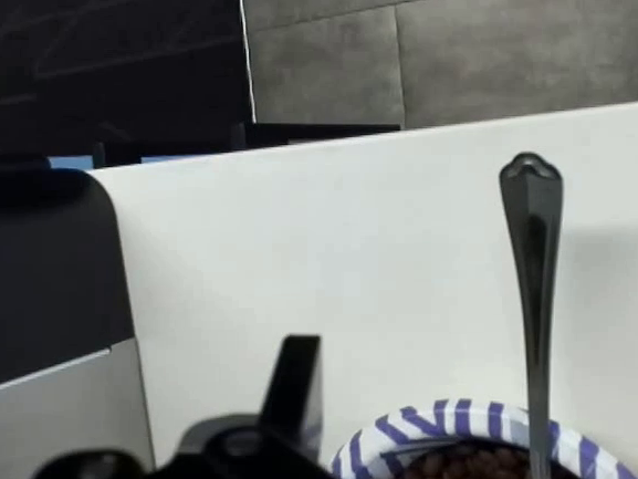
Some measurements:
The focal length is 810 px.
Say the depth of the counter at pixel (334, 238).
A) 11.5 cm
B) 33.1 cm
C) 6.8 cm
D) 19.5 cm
B)
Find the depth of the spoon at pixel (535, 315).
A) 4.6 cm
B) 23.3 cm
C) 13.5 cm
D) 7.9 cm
B)
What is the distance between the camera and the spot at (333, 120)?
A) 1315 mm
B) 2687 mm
A)
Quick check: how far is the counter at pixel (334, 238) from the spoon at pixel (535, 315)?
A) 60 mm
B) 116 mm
B)
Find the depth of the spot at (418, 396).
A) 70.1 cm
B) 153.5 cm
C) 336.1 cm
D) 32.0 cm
D)
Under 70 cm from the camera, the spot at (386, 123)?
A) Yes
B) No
B)
